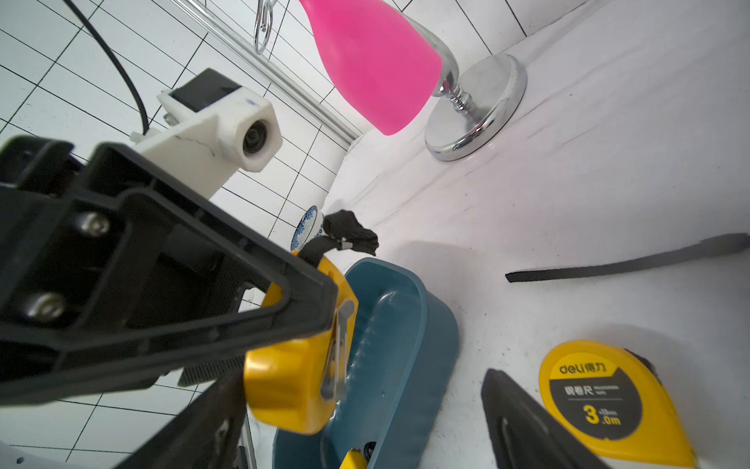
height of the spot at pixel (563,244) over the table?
0 millimetres.

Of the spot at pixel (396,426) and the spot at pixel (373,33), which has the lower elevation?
The spot at pixel (396,426).

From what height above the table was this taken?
226 millimetres.

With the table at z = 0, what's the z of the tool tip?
159 millimetres.

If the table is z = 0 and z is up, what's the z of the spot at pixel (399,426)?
54 millimetres.

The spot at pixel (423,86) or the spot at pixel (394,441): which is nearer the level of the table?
The spot at pixel (394,441).

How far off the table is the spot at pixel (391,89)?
158 millimetres.

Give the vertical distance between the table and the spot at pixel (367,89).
172 millimetres.

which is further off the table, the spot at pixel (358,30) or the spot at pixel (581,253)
The spot at pixel (358,30).

